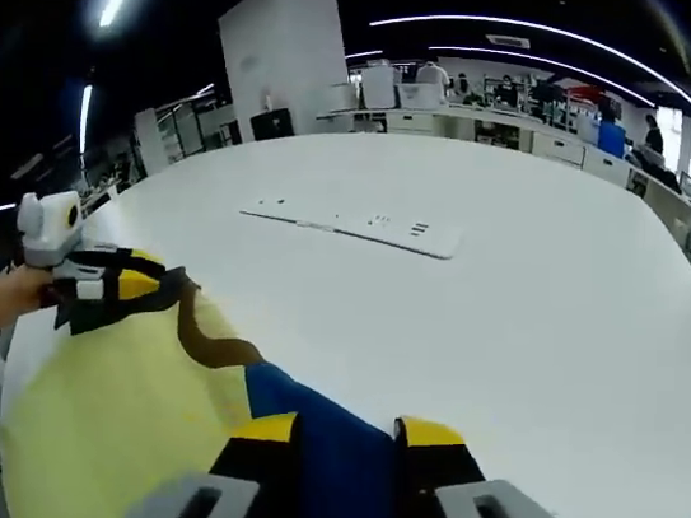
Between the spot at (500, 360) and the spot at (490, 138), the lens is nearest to the spot at (500, 360).
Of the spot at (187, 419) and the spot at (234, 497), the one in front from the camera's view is the spot at (234, 497).
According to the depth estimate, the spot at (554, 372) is 118 mm from the camera.
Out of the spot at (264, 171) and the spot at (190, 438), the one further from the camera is the spot at (264, 171).
